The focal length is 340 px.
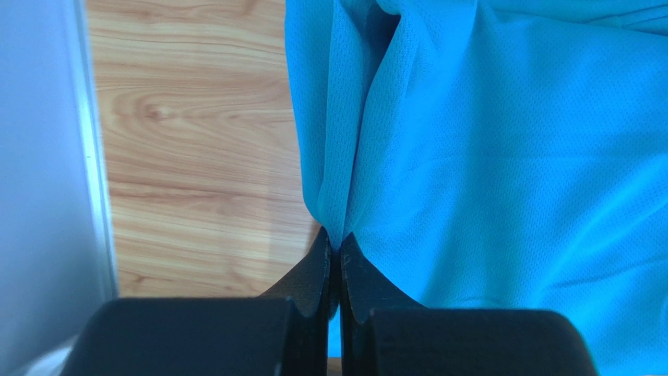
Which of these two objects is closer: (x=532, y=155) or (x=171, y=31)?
(x=532, y=155)

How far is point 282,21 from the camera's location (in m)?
0.174

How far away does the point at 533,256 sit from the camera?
170 mm

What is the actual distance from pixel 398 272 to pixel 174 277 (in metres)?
0.160

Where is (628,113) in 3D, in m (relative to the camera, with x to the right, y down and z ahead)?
(0.134, -0.036, 0.155)

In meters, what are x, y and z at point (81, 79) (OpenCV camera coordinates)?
(-0.160, -0.069, 0.208)

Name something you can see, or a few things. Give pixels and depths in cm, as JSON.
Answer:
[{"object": "teal cloth", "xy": [502, 156], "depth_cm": 16.4}]

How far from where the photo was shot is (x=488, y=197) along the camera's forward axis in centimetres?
16.9

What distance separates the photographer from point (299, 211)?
209 millimetres

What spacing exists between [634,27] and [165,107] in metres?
0.241

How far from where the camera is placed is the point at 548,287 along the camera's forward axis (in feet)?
0.595

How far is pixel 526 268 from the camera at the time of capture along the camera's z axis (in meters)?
0.172

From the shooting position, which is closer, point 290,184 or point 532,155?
point 532,155

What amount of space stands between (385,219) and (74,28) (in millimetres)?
206

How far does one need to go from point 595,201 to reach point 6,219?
34.7cm

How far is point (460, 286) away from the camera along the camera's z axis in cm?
18.1

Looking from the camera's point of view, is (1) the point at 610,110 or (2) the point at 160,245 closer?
(1) the point at 610,110

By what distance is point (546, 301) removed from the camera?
7.26 inches
